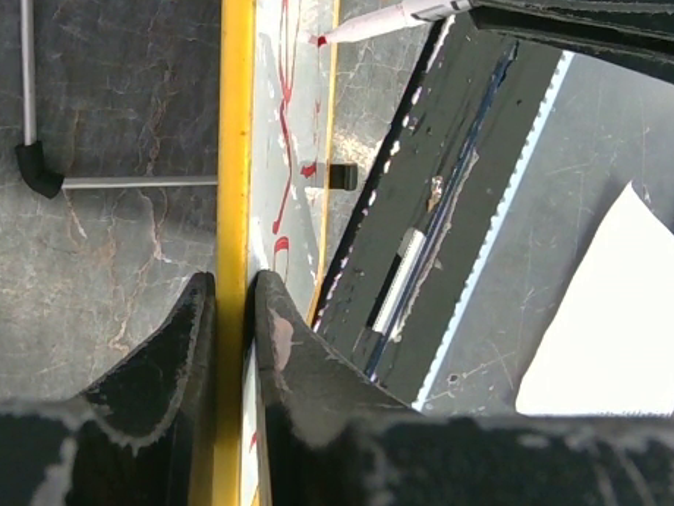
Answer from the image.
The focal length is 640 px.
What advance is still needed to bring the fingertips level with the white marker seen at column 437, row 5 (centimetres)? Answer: About 10.3 centimetres, forward only.
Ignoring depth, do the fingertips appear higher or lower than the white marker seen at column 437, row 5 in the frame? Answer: In the frame, the fingertips appear lower than the white marker seen at column 437, row 5.
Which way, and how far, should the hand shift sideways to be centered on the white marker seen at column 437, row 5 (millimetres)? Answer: From here, 67 millimetres right.
